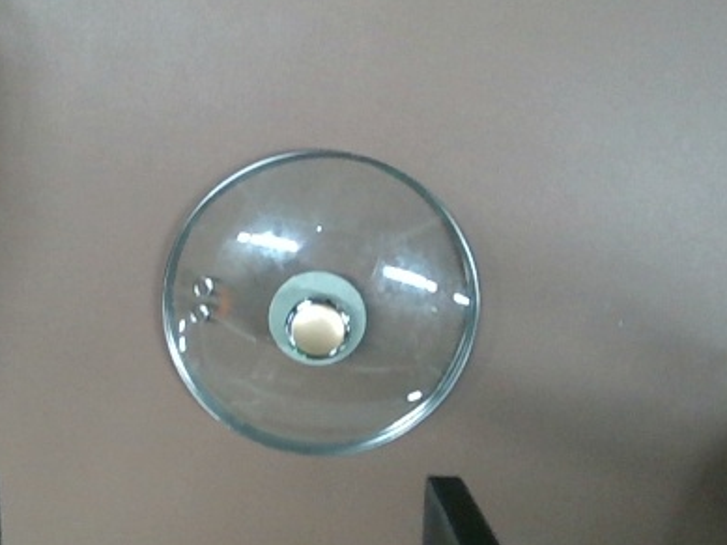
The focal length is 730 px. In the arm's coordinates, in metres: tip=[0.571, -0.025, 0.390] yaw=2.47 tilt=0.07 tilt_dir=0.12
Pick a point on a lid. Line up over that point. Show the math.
Lid: pixel (324, 297)
Spot straight below the gripper: (271, 251)
Gap right in the image ≈ 0.038 m
Gap up in the image ≈ -0.029 m
Image right, in the arm's axes = (cos(yaw), sin(yaw)) = (cos(2.47), sin(2.47)) = (-0.783, 0.622)
Image up, in the arm's axes = (-sin(yaw), cos(yaw)) = (-0.622, -0.783)
Move = gap right × image right + gap up × image up = 0.038 × (-0.783, 0.622) + (-0.029) × (-0.622, -0.783) = (-0.012, 0.046) m
Goal = tip + move = (0.571, -0.025) + (-0.012, 0.046) = (0.559, 0.021) m
Distance to move = √((-0.012)² + 0.046²) = 0.048 m
Lined up to begin with (within 0.02 m)? 0.048 ≥ 0.02, so no
